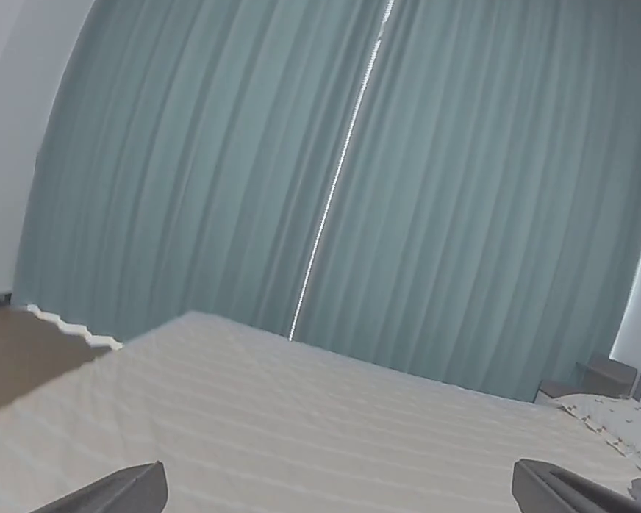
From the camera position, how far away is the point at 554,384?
1705mm

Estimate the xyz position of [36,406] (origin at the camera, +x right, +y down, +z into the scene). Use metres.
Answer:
(-0.463, 0.233, 0.504)

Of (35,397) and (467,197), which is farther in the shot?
(467,197)

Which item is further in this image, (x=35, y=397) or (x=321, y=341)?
(x=321, y=341)

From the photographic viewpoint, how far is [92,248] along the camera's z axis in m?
1.847

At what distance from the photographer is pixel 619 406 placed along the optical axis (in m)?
1.229

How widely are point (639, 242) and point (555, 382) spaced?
35.45 inches

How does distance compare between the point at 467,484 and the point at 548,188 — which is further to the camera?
the point at 548,188

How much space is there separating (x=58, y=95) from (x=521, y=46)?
2.535m

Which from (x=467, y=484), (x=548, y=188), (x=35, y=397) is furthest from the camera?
(x=548, y=188)

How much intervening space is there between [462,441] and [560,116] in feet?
5.572

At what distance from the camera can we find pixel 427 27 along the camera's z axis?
5.683 ft

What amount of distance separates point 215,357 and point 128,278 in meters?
1.084

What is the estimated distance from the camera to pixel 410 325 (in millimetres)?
1769

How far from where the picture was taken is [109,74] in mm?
1834

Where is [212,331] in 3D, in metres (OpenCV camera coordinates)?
(-0.364, 0.251, 1.242)

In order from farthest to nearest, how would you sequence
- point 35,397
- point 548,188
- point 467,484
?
point 548,188 > point 467,484 > point 35,397

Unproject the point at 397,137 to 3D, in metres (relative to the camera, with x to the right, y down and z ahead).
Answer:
(0.361, -0.567, 1.757)

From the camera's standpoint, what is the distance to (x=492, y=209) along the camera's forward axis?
173.7 centimetres

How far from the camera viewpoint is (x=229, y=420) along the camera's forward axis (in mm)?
700

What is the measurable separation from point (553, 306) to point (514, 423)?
883mm

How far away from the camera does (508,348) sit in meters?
1.746

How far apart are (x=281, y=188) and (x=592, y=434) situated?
65.56 inches
